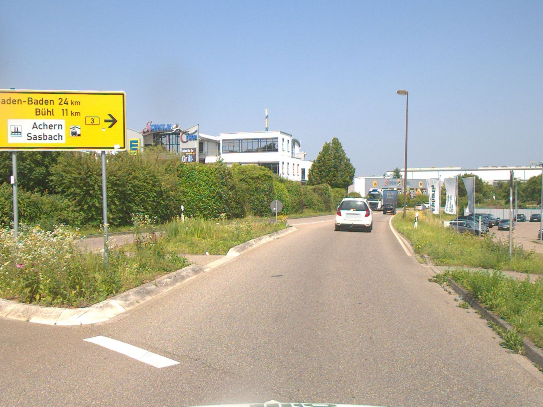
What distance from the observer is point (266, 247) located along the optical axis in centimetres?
1650

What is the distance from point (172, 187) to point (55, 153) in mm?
19832

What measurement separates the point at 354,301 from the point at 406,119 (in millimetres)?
28852

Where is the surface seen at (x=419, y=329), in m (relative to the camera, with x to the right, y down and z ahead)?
(1.76, 1.43, 6.55)

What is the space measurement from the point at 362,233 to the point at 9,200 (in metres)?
14.4

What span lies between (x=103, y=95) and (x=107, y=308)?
475cm

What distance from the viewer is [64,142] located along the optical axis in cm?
1055

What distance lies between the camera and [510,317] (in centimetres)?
670

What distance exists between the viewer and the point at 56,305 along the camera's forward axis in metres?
7.38

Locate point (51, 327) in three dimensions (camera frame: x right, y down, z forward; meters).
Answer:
(-2.68, 1.44, 6.65)

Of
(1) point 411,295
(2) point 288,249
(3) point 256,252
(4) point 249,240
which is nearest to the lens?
(1) point 411,295

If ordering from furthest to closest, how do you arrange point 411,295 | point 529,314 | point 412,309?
point 411,295 > point 412,309 > point 529,314

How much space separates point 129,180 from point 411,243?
45.7 ft

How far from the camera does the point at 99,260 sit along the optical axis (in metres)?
10.3

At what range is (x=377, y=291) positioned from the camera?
9134 millimetres

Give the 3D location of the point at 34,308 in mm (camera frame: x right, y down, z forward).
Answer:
(-3231, 1365, 7444)

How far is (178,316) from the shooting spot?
283 inches

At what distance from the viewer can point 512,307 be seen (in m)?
6.89

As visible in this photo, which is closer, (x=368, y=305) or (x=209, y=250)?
(x=368, y=305)

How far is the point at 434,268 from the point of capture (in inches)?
485

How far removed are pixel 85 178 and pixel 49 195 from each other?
65.1 inches

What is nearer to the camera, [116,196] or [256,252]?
[256,252]
